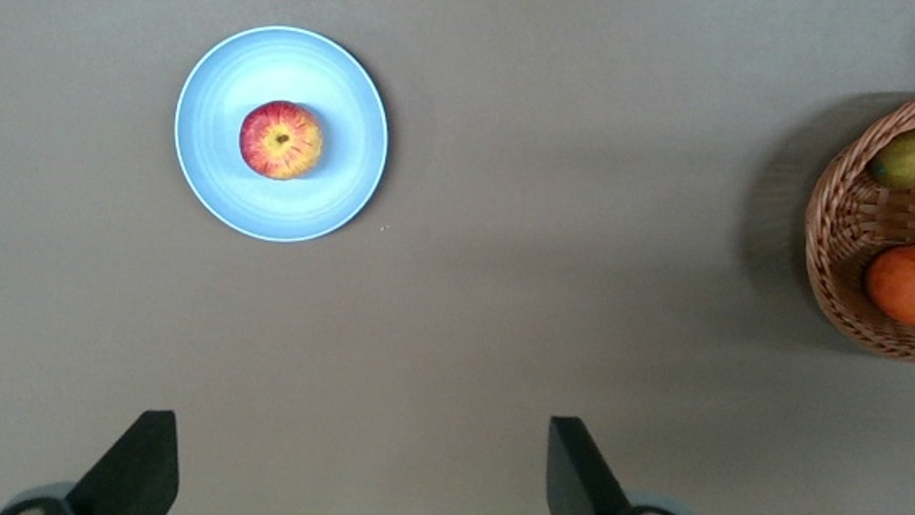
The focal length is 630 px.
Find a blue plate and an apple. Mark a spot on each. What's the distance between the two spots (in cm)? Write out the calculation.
Blue plate: pixel (262, 65), depth ≈ 58.6 cm
Apple: pixel (280, 134), depth ≈ 53.8 cm
Offset across the image ≈ 7.5 cm
Depth offset = 58.6 - 53.8 = 4.8 cm
Straight-line distance = √(offset across the image² + depth offset²) = √(7.5² + 4.8²) = 8.9 cm
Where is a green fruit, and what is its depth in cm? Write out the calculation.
Location: (894, 166)
Edge pixels: (893, 140), (893, 187)
Span in the image = 187 - 140 = 47 px
Physical span ≈ 4.1 cm
Distance from the camera = focal length · physical span / span in the image = 630 · 4.1 / 47 = 55.0 cm
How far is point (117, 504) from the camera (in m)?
0.12
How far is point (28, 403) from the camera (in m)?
0.69
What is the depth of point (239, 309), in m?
0.65
